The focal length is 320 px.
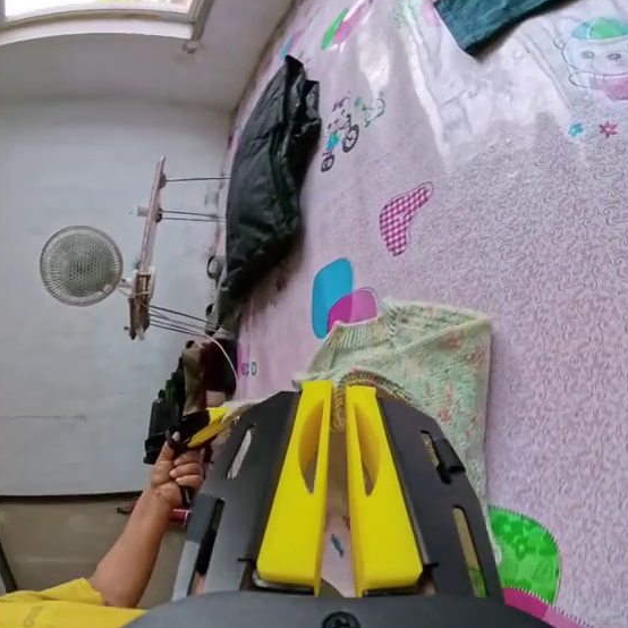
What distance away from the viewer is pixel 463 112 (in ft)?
1.061

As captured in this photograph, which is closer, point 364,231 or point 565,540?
point 565,540

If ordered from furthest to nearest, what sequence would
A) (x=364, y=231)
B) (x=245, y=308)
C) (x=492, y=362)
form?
(x=245, y=308) → (x=364, y=231) → (x=492, y=362)

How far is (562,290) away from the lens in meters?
0.208

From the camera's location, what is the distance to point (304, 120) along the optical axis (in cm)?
71.2

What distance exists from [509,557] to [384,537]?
0.254m

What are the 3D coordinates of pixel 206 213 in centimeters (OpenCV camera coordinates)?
(-63.8, -62.0, 186.2)

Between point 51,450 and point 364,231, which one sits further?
point 51,450

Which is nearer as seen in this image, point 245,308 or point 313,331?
point 313,331

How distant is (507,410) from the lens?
23.3 cm

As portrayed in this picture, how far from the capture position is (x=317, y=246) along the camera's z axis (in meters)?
0.621

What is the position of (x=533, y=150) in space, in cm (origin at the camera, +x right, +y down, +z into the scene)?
(19.8, -16.4, 24.2)

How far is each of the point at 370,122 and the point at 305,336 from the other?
1.328ft

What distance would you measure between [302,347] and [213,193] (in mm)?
1650

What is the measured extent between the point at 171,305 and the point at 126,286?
754mm

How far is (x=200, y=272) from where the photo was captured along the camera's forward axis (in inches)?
71.01

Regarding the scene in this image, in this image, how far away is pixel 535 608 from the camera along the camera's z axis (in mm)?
146

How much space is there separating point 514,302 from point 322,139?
1.913ft

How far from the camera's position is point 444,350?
0.266m

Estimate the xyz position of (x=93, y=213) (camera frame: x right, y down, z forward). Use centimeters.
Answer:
(-127.2, -64.3, 160.9)

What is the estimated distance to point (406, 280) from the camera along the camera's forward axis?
380 millimetres

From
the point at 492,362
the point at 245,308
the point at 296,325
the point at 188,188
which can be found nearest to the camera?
the point at 492,362

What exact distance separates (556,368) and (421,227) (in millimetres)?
226
